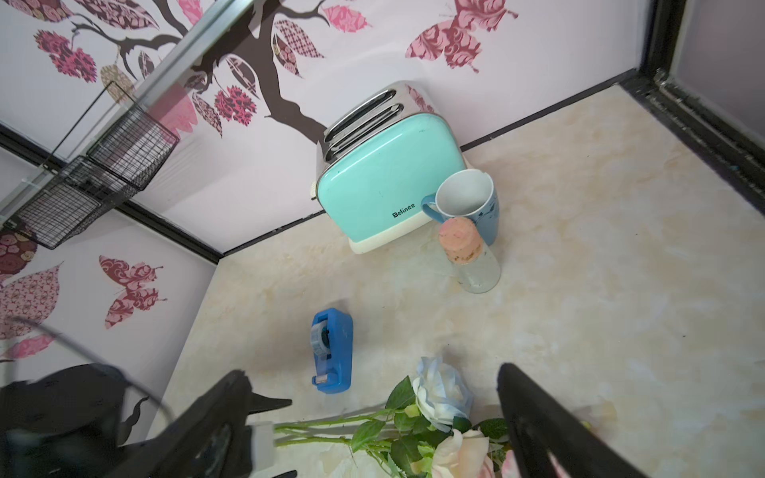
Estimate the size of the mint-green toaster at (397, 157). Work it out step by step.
Actual span ≈ 24.0 cm
Edge pixels: (328, 214), (445, 120)
Span in pixels = √((445 − 328)² + (214 − 120)²) = 150 px
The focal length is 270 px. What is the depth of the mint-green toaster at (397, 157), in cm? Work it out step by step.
Distance = focal length × actual span / span in pixels = 270 × 24.0 / 150 = 43.2 cm
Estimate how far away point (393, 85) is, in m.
0.482
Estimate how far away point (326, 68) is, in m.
0.517
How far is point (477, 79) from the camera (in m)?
0.524
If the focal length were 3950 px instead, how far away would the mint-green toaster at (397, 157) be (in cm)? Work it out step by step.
Distance = focal length × actual span / span in pixels = 3950 × 24.0 / 150 = 632.0 cm
